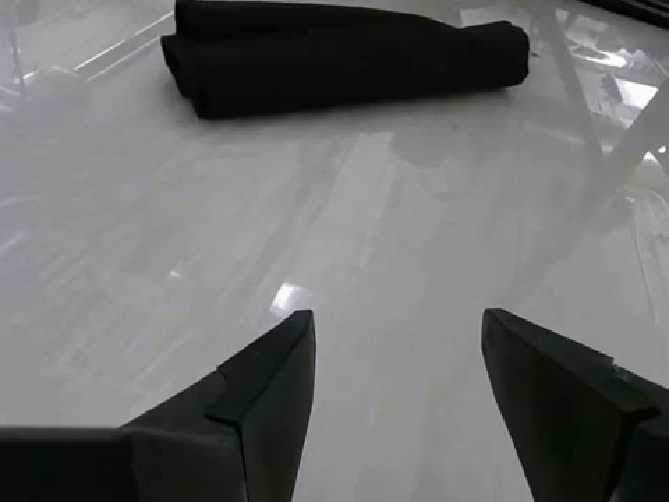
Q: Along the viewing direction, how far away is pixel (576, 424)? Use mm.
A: Its depth is about 66 millimetres.
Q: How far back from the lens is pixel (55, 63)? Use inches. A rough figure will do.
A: It's about 10 inches away.
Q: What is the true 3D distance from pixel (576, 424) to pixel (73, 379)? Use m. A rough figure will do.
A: Around 0.13 metres, point to point.
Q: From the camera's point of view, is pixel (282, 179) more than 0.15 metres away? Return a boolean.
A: True
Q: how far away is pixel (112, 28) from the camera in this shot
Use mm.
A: About 282 millimetres from the camera.
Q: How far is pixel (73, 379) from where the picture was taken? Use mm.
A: Estimated at 137 millimetres.
